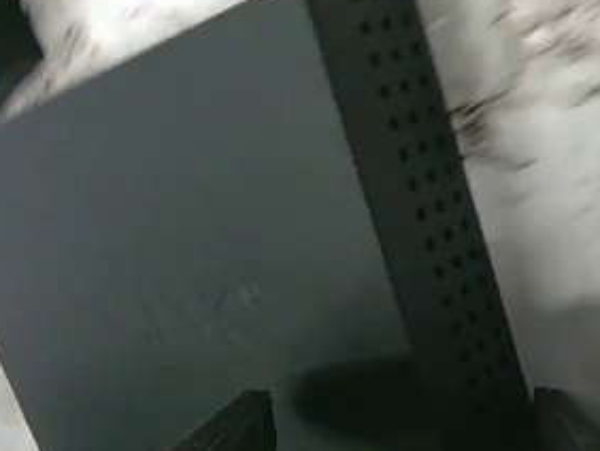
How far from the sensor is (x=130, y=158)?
0.17 meters

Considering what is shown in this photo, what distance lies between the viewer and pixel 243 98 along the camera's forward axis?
14.0 centimetres

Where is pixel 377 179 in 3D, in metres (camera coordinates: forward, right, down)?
(0.130, 0.012, -0.007)

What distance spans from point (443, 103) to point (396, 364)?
4.4 centimetres

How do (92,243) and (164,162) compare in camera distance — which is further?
(92,243)

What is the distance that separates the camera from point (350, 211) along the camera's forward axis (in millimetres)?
131

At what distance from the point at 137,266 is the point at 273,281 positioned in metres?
0.04

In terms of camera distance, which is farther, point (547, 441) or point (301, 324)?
point (301, 324)

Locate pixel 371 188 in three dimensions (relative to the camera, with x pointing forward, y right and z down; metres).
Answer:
(0.129, 0.011, -0.006)

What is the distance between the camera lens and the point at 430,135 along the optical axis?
0.450 feet

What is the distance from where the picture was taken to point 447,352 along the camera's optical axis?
0.14 metres

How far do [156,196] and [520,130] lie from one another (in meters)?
0.07

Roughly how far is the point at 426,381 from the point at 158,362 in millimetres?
72

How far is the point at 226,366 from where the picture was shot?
0.541ft

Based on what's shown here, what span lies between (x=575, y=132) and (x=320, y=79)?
0.129ft

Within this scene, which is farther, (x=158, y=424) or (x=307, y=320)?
(x=158, y=424)

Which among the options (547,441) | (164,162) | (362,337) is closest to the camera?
(547,441)

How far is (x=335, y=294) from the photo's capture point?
0.14 meters

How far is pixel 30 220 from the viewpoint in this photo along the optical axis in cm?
20.3

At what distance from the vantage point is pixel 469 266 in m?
0.14

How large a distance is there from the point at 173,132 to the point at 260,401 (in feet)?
0.17

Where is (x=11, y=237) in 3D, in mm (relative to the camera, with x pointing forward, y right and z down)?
(212, -68, 3)

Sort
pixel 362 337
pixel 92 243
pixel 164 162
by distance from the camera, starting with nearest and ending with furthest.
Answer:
pixel 362 337
pixel 164 162
pixel 92 243
